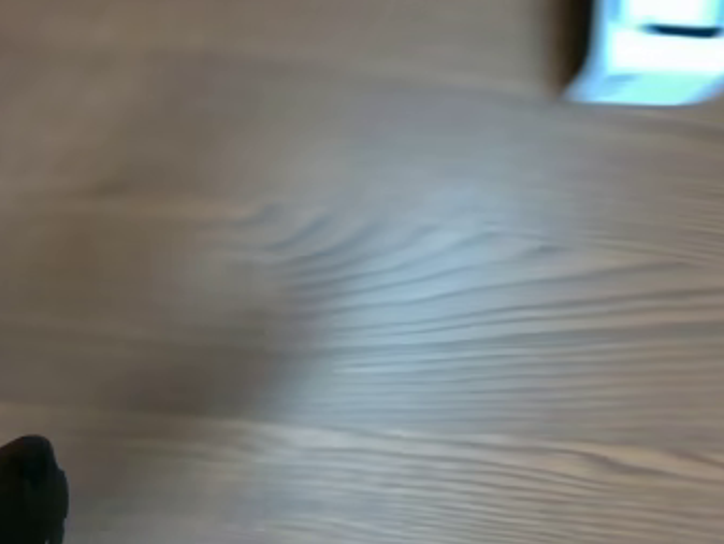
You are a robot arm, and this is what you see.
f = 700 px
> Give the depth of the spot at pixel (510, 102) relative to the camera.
The spot at pixel (510, 102) sits about 0.428 metres away.
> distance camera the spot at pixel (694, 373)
About 0.438 metres from the camera.
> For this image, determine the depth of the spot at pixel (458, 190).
0.422 metres from the camera.
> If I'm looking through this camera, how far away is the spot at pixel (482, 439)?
About 0.418 metres.
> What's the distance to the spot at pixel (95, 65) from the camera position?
That's 0.397 metres.
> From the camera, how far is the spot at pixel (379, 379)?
Its depth is about 0.411 metres.
